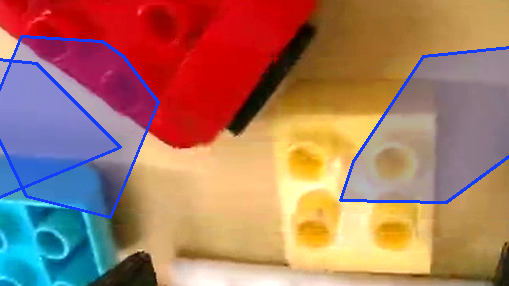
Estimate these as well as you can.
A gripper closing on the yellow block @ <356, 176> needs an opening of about three centimetres.
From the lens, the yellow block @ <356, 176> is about nine centimetres away.
